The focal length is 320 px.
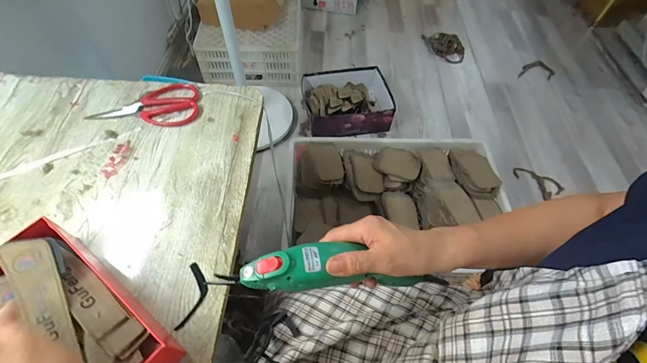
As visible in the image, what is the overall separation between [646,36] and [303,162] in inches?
81.58

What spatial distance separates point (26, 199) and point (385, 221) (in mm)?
527

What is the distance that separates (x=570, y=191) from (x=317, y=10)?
1563 millimetres

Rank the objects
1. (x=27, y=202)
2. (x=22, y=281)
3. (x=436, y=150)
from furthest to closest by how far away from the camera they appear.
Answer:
(x=436, y=150), (x=27, y=202), (x=22, y=281)

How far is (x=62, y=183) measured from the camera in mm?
491

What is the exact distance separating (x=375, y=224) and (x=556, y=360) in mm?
171

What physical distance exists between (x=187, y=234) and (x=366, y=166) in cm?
60.1

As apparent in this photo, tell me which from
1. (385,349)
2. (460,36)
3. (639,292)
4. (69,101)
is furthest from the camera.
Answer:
(460,36)

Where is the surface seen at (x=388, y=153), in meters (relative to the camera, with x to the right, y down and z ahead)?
(0.199, -0.085, 0.983)

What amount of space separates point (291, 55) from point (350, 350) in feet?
3.842

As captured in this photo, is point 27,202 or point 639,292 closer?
point 639,292

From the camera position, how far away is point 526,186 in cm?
116.3

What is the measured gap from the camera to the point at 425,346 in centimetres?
37.0

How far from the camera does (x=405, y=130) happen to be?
4.414 feet

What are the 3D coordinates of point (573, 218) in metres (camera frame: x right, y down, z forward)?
(0.259, 0.038, 0.332)

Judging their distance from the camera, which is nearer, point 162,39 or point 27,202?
point 27,202

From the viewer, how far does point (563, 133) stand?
4.243 ft

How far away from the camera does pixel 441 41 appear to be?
5.265 ft

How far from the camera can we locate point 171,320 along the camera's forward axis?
0.381 metres

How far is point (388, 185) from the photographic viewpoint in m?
0.950

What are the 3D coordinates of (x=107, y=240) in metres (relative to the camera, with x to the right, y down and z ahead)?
(-0.295, 0.081, 0.436)

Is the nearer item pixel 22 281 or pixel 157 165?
pixel 22 281

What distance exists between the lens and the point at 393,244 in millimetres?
315
